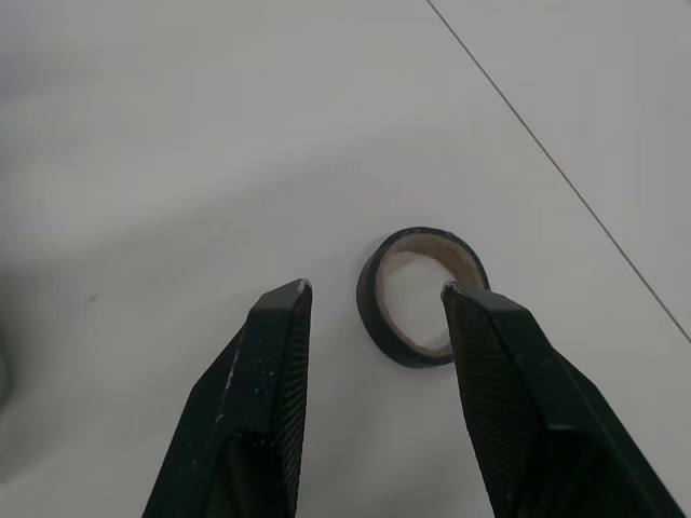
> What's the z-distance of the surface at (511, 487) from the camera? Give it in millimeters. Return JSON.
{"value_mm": 65}
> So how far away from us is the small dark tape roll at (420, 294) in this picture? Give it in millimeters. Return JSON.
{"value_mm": 133}
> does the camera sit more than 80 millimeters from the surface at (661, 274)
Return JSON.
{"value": true}
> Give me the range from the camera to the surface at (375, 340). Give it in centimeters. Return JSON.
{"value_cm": 12.0}
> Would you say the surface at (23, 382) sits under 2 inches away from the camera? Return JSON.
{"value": false}
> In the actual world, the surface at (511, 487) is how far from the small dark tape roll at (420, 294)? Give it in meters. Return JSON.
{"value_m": 0.072}
